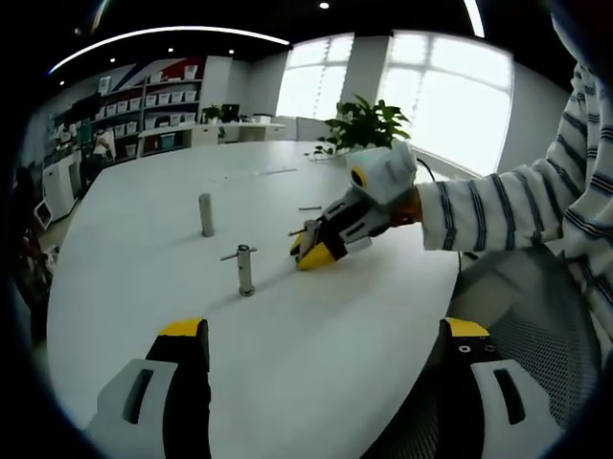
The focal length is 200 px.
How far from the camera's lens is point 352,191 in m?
0.28

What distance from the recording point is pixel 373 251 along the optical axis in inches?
13.30

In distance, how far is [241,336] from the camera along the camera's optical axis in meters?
0.17

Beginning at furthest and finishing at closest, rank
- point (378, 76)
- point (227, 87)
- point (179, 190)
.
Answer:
point (227, 87) > point (378, 76) > point (179, 190)

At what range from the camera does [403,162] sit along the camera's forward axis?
0.640 ft

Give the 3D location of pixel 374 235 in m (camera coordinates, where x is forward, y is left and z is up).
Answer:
(0.250, -0.069, -0.002)

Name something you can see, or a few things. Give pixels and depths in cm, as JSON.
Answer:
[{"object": "loose cotter pin", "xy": [308, 207], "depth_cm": 43.7}]

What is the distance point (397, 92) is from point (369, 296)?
287.2 centimetres

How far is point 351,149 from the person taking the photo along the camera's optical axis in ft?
2.97

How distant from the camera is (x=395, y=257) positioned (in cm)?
33.4

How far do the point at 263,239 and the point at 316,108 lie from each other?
141.70 inches

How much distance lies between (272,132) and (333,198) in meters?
3.02

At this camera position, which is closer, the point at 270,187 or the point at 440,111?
the point at 270,187

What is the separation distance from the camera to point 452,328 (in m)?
0.09

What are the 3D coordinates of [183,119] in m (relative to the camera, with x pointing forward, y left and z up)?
(3.335, 3.166, 2.670)

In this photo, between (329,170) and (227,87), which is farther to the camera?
(227,87)

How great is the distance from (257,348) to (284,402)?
0.193ft

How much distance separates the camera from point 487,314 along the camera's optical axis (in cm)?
22.1
